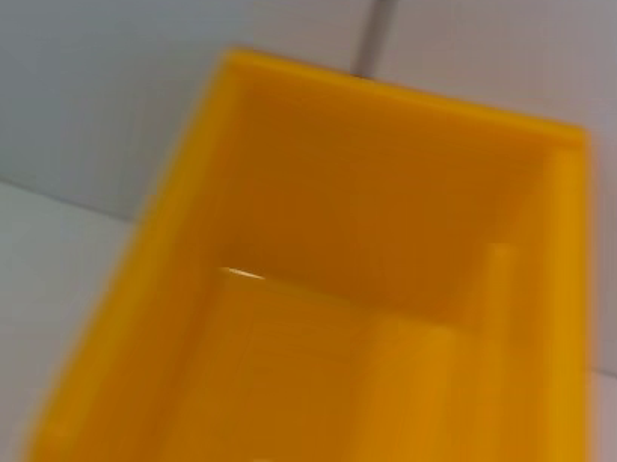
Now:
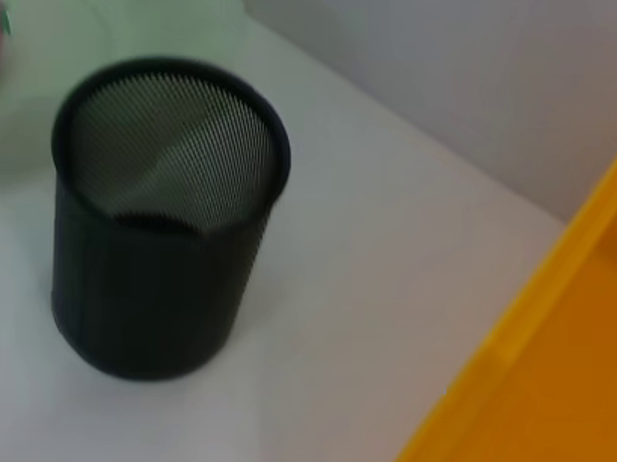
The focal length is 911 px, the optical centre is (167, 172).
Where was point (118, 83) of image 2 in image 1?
out of view
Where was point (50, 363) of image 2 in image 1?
out of view
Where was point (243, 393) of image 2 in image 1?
out of view
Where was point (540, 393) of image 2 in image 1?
[223, 430]
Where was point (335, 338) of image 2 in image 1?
[5, 450]
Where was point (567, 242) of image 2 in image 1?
[135, 279]
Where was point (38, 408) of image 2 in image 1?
out of view
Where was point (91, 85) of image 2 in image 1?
out of view
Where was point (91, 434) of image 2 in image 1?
out of view
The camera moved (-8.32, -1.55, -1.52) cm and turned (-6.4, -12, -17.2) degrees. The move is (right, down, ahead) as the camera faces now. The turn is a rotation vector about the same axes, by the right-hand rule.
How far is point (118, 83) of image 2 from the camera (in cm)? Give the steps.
Same point in image 1: out of view, so can't triangulate
Depth ≈ 33.6 cm
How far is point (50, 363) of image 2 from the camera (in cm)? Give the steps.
Same point in image 1: out of view, so can't triangulate
Depth ≈ 37.0 cm
